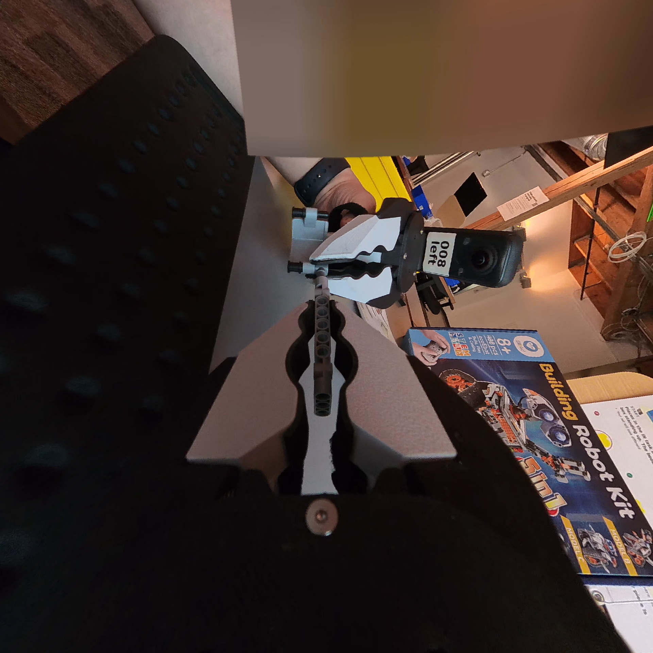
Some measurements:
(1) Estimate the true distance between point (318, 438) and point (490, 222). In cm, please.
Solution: Point (318, 438) and point (490, 222) are 389.3 centimeters apart.
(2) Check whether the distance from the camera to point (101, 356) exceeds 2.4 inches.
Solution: yep
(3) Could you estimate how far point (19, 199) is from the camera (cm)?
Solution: The camera is separated from point (19, 199) by 9.5 centimeters.
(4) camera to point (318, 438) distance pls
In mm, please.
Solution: The distance between the lens and point (318, 438) is 219 millimeters.
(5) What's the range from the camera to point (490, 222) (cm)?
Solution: The camera sees point (490, 222) at a depth of 329.4 centimeters.
